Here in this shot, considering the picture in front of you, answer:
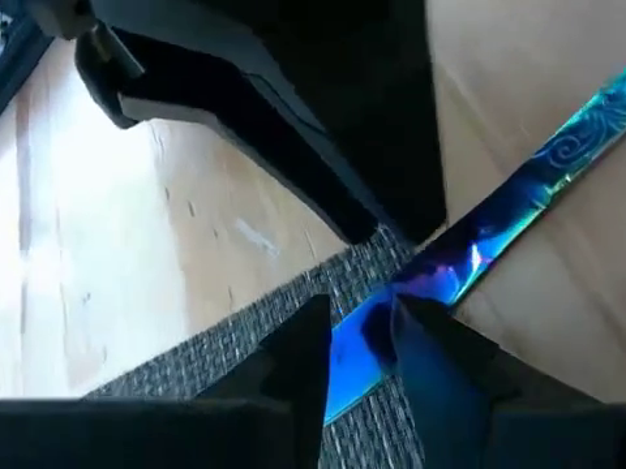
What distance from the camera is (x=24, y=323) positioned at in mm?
242

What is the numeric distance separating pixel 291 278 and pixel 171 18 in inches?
3.35

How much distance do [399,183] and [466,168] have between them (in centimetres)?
3.4

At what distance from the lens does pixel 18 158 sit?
29.9 centimetres

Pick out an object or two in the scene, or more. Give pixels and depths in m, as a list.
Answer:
- thin blue utensil (582, 130): 0.093 m

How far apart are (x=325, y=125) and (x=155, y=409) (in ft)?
0.176

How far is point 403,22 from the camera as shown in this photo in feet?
0.253

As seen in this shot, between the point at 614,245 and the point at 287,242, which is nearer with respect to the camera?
the point at 614,245

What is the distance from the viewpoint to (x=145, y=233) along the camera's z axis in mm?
190

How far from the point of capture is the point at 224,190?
164 millimetres

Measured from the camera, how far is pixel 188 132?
0.186 metres

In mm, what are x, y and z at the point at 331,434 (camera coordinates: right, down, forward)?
(5, 54, 114)

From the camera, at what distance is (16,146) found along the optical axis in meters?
0.307

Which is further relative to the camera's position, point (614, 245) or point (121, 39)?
point (121, 39)

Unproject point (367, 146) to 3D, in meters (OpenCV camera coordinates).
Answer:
(0.010, -0.016, 0.079)

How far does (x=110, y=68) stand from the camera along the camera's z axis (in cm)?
13.8

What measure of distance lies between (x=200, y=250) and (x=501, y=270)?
0.111 metres

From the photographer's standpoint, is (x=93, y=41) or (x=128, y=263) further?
(x=128, y=263)
